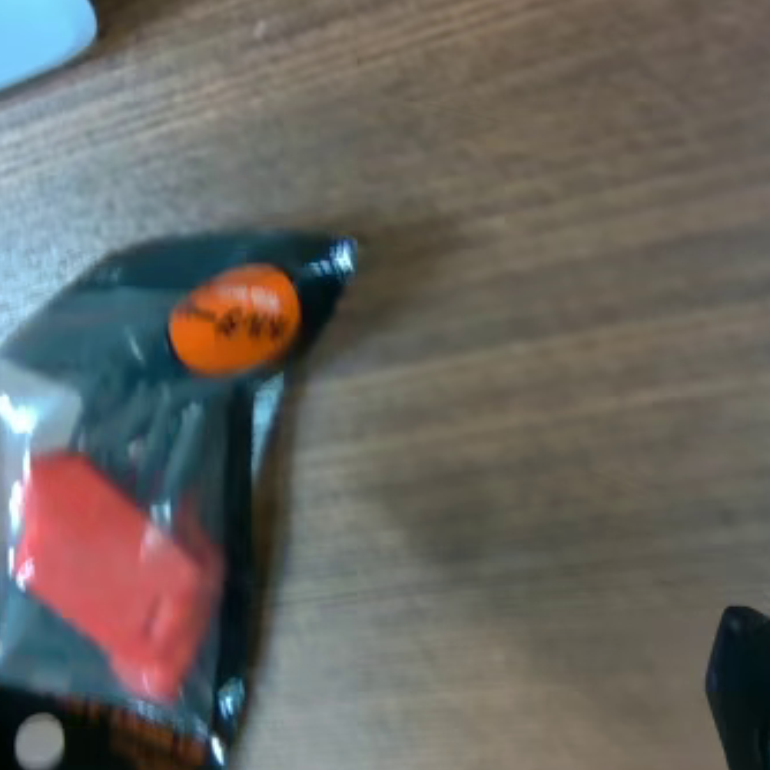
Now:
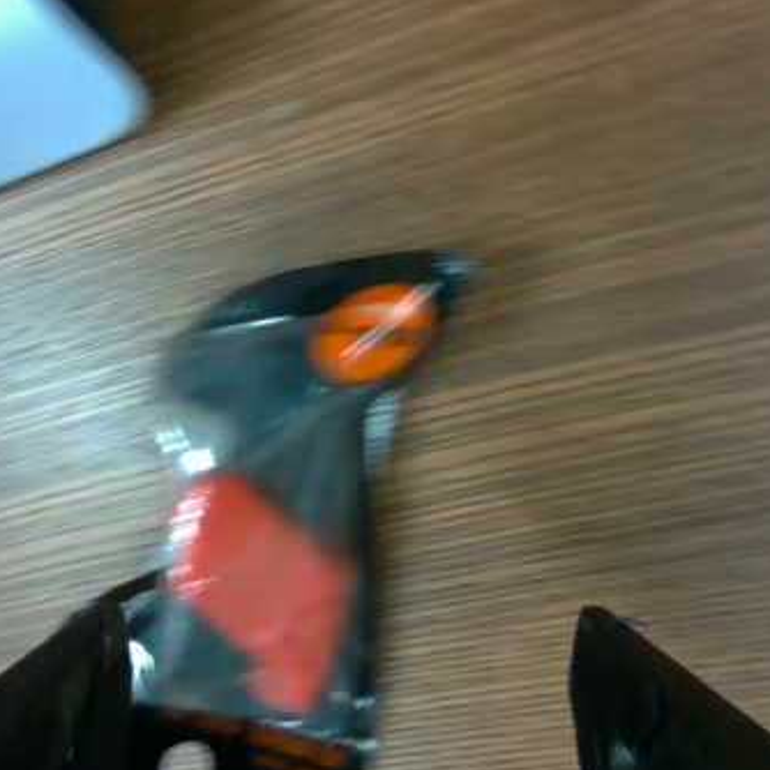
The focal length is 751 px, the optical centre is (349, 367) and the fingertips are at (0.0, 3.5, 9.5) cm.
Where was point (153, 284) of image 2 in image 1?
[117, 228]
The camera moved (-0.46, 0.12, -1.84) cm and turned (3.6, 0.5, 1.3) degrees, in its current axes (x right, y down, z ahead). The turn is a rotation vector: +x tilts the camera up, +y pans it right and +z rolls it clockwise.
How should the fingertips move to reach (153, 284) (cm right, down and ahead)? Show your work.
In image 1: (117, 228)
Lens distortion: small
With the camera's turn undone = (117, 228) rotated by (-3.6, -0.5, -1.3) degrees = (109, 281)
Disparity in x = 109 − 153 = -44 px
Pixels from centre = 109 − 349 = -240 px
Depth = (focal length × move right − pixels from centre × move ahead) / disparity = (751 × (-0.46) − (-240) × (-1.84)) / (-44) = (-345.46 − 441.6) / (-44) = -787.06 / (-44) = 17.9 cm
Right of the camera = (x − centre x) × depth / focal length = (153 − 349) × 17.9 / 751 = -4.7 cm
Down from the camera = (y − centre y) × depth / focal length = (284 − 367) × 17.9 / 751 = -2.0 cm
From the fingertips = (right, down, depth) − fingertips = (-4.7, -2.0, 17.9) − (0.0, 3.5, 9.5) = (-4.7, -5.5, 8.4) cm
Between the fingers? no
